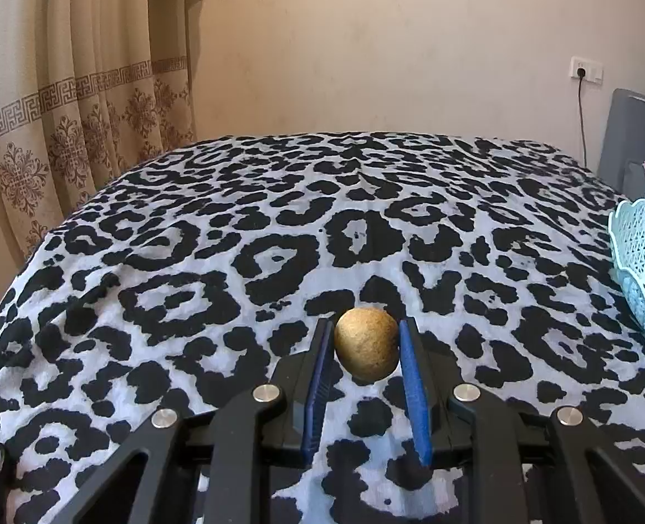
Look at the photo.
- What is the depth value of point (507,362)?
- 184 mm.
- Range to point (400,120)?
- 1124 mm.
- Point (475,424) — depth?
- 62 mm.
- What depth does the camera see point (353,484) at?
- 137 mm.
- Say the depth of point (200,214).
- 330 mm.
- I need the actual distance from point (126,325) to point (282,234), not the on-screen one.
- 153 mm.
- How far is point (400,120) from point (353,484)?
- 1190 mm.
